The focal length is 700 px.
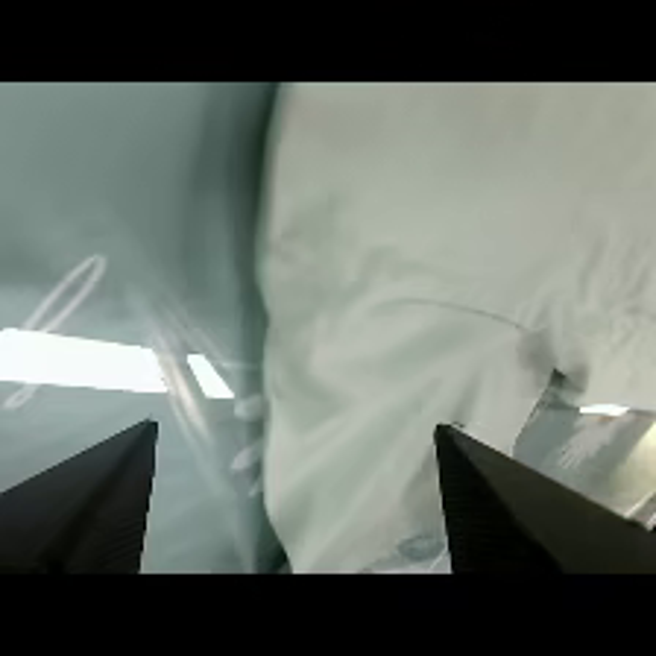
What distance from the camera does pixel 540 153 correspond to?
261mm

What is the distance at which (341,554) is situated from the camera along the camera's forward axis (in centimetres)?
37.2

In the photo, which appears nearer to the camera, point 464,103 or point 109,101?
point 109,101

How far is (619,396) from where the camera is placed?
49.9cm

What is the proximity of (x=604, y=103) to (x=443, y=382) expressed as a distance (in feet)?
0.436

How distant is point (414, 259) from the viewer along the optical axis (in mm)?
252

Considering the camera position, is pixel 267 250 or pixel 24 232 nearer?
pixel 24 232

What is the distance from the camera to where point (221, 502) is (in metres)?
0.274

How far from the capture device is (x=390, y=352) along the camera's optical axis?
0.921 feet

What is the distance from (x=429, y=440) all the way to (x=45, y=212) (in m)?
0.239

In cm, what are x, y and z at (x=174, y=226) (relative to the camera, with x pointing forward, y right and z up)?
(18.2, -3.4, 2.9)

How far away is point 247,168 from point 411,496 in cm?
24.8

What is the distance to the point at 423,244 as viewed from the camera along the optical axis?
0.250m

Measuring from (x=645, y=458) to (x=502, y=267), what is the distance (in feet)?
1.529

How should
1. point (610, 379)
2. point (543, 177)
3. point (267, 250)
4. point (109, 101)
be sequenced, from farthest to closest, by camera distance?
point (610, 379) → point (543, 177) → point (267, 250) → point (109, 101)

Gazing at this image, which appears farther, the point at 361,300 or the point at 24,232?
the point at 361,300

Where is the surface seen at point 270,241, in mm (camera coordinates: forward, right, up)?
(205, -10, 28)

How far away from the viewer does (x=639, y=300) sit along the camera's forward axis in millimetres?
410

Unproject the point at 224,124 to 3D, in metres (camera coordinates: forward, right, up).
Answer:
(0.173, -0.020, 0.053)

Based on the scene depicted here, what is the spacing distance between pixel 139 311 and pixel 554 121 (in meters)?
0.166

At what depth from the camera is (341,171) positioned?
0.675 ft

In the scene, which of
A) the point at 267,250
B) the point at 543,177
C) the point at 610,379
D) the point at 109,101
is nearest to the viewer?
the point at 109,101

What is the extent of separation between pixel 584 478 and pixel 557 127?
398 millimetres
